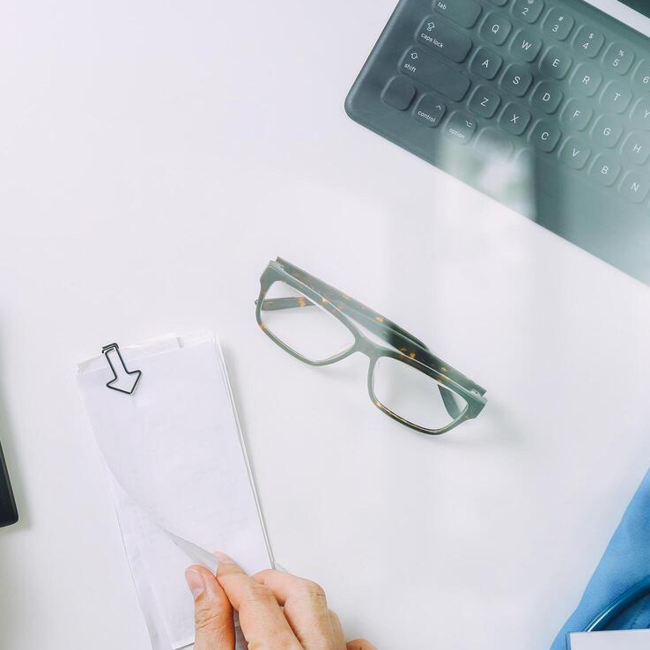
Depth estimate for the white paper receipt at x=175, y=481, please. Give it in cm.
~57.7 centimetres.
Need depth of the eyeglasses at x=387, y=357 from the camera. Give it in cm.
~57.9 centimetres.
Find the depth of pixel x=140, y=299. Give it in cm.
~58.1 centimetres.
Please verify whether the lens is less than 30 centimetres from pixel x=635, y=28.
No.
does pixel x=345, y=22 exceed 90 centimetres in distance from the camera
No.
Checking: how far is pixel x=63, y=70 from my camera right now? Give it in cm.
~57.5 centimetres.
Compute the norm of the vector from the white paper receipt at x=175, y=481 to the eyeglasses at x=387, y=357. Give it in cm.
~13.9 centimetres.
